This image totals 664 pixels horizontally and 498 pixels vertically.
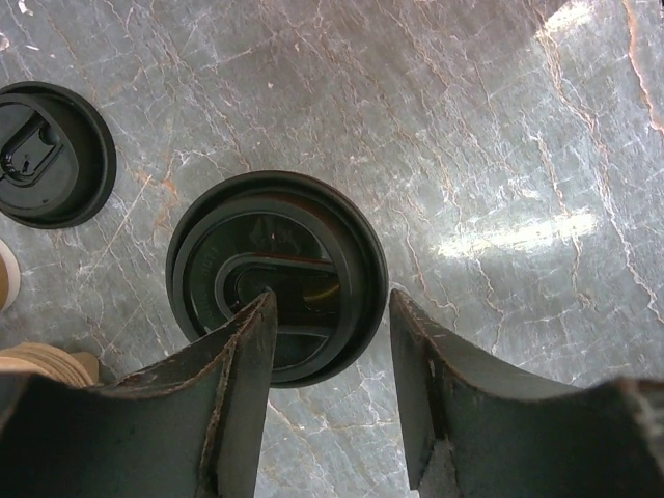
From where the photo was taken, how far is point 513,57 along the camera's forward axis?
0.746 feet

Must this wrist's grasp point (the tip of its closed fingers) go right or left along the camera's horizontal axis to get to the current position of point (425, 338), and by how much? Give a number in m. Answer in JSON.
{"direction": "right", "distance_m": 0.023}

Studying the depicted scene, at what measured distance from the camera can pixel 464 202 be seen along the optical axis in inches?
9.54

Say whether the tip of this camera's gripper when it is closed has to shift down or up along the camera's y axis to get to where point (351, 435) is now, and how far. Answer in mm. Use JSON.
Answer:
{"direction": "down", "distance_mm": 106}

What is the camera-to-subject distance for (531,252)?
0.24 meters

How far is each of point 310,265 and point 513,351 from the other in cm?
17.3

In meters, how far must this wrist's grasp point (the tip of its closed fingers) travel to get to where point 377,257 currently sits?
0.02

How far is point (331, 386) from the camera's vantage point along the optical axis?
0.878 ft

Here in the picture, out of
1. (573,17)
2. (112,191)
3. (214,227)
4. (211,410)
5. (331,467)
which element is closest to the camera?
(211,410)

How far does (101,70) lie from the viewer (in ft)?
0.80

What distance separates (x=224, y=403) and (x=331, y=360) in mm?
77

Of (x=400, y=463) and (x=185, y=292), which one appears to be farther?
(x=400, y=463)

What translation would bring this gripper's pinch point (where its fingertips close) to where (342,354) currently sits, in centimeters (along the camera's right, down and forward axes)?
(0.4, 2.1, 0.5)

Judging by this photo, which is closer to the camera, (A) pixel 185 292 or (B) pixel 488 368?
(B) pixel 488 368

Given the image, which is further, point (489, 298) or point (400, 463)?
point (400, 463)

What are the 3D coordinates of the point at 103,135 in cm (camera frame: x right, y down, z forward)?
(-14.2, -7.0, 24.4)

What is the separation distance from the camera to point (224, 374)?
0.267ft

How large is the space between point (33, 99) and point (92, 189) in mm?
57

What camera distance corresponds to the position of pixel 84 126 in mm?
240

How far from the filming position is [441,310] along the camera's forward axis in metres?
0.25

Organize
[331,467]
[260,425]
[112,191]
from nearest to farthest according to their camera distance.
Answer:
1. [260,425]
2. [112,191]
3. [331,467]

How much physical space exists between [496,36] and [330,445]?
27.4 centimetres

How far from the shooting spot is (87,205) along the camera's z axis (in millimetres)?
250

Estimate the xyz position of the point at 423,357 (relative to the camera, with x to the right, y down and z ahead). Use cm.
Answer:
(2.0, 2.5, 9.4)

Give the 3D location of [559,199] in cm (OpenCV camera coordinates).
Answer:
(13.1, -3.0, 23.8)

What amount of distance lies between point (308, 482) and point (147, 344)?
146 mm

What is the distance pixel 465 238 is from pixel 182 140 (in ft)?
0.60
